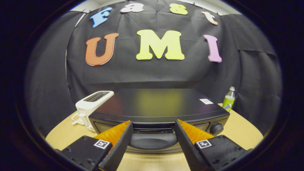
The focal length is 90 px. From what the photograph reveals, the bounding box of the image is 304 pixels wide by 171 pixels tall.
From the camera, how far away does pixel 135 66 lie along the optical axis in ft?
1.801

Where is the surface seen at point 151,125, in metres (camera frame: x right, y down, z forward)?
(-0.001, 0.080, 0.136)

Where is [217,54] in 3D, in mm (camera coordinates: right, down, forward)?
(539, -301, 512)

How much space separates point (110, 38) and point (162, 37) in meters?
0.398

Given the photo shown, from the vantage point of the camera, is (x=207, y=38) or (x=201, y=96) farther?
(x=207, y=38)

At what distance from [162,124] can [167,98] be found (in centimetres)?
11.8

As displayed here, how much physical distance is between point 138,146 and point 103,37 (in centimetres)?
78.0

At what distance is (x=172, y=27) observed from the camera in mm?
532

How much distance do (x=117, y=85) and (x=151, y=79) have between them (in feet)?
0.764

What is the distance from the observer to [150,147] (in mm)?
94

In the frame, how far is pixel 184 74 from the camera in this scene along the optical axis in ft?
1.831

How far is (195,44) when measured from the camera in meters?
0.535

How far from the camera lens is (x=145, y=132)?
136 mm

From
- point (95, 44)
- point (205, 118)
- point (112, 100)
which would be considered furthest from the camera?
point (95, 44)

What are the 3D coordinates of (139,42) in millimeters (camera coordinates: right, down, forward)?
(-89, -353, 537)

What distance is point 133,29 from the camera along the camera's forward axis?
0.523 metres

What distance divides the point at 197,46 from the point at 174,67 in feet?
0.938

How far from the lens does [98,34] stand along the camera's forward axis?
495 millimetres

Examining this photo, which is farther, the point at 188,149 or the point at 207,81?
the point at 207,81

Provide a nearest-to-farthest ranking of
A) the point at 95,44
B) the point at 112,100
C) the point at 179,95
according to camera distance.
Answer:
the point at 112,100 < the point at 179,95 < the point at 95,44

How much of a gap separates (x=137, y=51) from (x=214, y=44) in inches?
25.02

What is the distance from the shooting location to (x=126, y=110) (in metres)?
0.177

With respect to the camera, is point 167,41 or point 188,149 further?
point 167,41
